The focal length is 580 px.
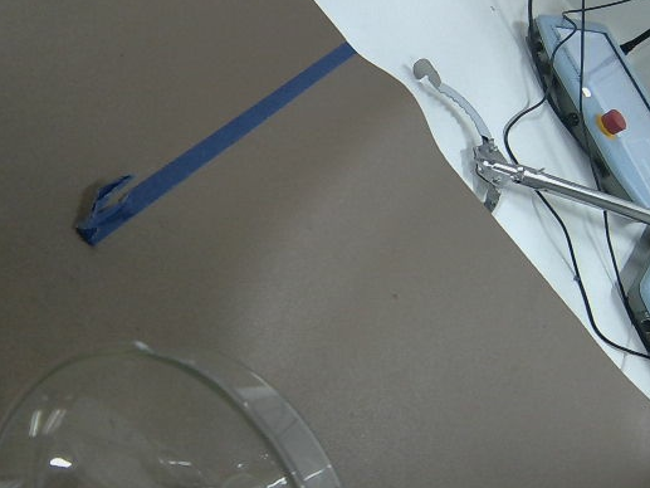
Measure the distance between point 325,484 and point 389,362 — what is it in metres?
0.113

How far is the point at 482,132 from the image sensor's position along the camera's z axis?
0.598 m

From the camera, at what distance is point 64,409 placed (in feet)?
0.662

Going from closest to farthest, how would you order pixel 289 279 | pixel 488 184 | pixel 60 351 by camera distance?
pixel 60 351 < pixel 289 279 < pixel 488 184

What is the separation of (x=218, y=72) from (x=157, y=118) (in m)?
0.050

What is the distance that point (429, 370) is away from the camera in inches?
12.06

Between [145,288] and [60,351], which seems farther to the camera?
[145,288]

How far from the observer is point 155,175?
255 mm

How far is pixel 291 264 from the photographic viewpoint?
280 mm

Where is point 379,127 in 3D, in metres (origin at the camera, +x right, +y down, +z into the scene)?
(0.033, -0.071, 0.355)

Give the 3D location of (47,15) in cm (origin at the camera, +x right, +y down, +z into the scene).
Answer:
(-12.4, -10.2, 25.3)

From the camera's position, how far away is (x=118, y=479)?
0.202 m

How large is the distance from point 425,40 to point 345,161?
35.9 centimetres

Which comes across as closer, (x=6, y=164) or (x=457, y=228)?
(x=6, y=164)

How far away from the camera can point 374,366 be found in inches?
11.27

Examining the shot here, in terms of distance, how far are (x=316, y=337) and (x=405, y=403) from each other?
2.26 inches

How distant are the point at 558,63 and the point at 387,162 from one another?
0.487 m

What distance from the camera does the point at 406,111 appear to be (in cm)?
37.4

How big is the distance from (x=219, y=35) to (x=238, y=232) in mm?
114

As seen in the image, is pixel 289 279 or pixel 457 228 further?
pixel 457 228

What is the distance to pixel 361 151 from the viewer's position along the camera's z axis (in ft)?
1.110

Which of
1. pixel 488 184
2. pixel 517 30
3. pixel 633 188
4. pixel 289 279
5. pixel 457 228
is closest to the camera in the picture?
pixel 289 279

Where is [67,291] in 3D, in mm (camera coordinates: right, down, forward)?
(-97, 18, 215)
